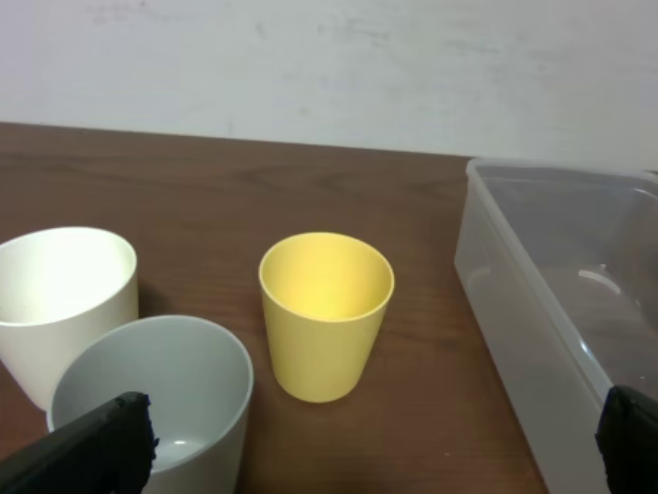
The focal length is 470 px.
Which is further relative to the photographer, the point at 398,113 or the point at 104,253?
the point at 398,113

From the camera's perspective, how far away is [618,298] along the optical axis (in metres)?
0.399

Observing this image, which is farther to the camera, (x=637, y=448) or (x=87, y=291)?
(x=87, y=291)

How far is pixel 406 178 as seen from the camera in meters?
0.555

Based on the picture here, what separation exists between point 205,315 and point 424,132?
0.385 metres

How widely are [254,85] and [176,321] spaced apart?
1.335ft

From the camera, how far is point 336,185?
1.724 ft

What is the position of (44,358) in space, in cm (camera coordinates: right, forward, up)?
(-13.7, 23.5, -5.4)

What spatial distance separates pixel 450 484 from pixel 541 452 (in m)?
0.056

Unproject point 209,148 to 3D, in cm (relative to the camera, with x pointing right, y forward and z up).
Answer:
(-14.1, 57.4, 11.8)

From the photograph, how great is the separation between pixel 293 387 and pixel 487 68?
1.490 feet

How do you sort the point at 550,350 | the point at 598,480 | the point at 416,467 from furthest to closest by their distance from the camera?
1. the point at 416,467
2. the point at 550,350
3. the point at 598,480

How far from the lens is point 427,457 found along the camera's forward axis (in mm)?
267

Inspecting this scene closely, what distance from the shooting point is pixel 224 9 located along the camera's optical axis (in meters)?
0.515

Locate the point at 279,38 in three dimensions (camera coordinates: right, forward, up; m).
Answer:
(-0.055, 0.531, 0.234)

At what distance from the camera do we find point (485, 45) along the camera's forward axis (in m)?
0.537

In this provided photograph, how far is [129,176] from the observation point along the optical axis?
498 mm

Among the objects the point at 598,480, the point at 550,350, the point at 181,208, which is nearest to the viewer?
the point at 598,480

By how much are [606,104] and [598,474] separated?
53.3 centimetres

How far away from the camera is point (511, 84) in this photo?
563mm

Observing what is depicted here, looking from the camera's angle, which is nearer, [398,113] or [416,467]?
[416,467]

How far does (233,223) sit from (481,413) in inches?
10.82

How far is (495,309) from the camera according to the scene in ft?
1.036
